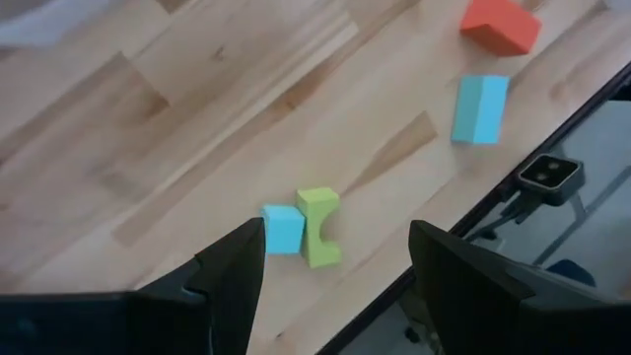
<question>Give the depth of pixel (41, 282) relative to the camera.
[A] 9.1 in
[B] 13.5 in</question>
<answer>[A] 9.1 in</answer>
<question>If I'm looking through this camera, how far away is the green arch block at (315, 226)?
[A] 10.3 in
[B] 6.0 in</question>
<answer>[A] 10.3 in</answer>
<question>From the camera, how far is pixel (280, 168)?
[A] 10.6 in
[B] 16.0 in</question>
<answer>[A] 10.6 in</answer>
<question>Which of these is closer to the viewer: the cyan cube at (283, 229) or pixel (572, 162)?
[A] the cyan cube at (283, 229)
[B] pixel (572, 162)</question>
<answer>[A] the cyan cube at (283, 229)</answer>
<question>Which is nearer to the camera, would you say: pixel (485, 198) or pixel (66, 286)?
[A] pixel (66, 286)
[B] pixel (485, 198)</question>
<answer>[A] pixel (66, 286)</answer>
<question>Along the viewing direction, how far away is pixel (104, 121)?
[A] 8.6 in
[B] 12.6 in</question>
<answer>[A] 8.6 in</answer>
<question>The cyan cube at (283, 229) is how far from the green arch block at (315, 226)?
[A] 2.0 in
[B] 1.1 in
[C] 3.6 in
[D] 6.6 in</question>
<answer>[B] 1.1 in</answer>
